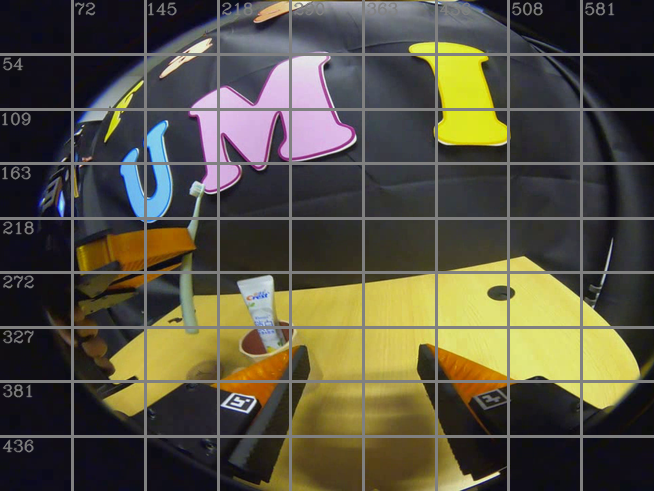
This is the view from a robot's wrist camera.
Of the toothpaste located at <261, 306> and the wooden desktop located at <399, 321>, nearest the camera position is the toothpaste.
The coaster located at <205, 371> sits 302 mm from the camera.
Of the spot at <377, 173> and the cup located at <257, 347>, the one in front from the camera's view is the cup located at <257, 347>.
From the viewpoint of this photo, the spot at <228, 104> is 355 mm away.
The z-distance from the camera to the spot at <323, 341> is 333 mm.
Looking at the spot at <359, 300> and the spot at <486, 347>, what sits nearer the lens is the spot at <486, 347>.
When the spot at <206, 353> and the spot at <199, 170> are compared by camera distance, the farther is the spot at <199, 170>.
